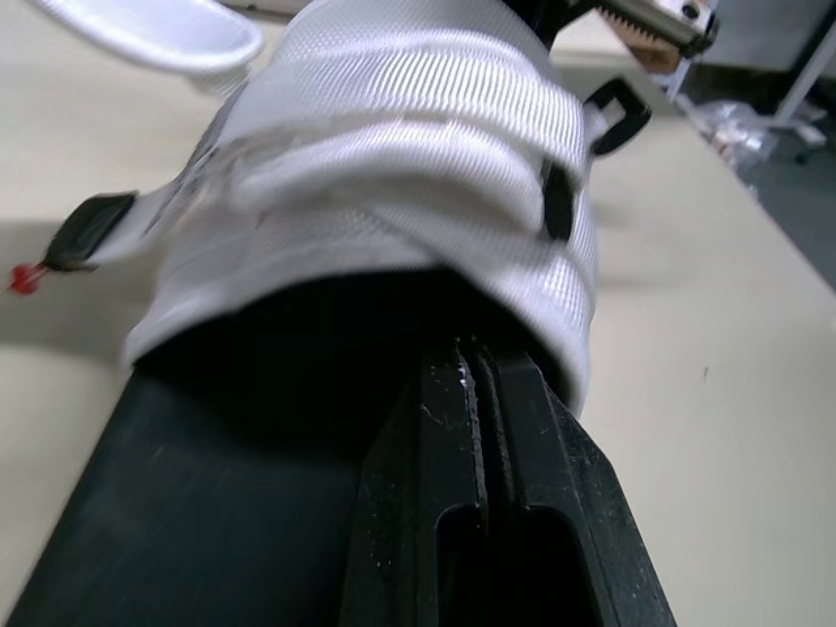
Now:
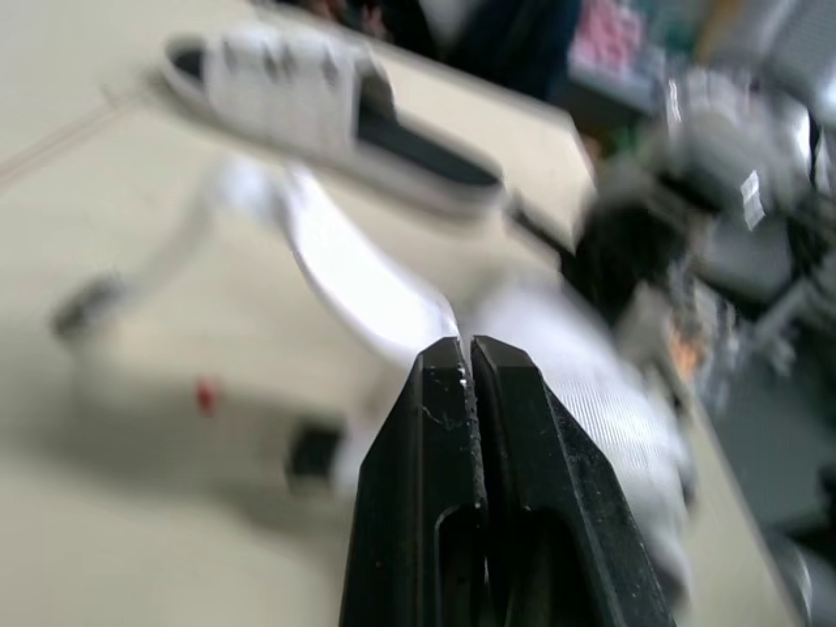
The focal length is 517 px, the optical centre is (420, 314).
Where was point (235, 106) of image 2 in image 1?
out of view
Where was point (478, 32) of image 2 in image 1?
out of view
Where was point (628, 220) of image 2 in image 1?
out of view
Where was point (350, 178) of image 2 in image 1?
hidden
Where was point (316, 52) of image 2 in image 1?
out of view
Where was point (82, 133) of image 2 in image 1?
out of view
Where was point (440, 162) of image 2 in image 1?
out of view
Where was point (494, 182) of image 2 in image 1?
out of view
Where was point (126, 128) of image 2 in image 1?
out of view
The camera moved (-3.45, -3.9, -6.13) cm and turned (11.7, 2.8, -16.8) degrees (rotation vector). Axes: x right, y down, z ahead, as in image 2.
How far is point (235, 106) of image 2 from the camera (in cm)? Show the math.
Same point in image 1: out of view, so can't triangulate
Estimated depth ≈ 35.0 cm
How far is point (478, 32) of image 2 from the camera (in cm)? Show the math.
Same point in image 1: out of view, so can't triangulate
Estimated depth ≈ 88.6 cm
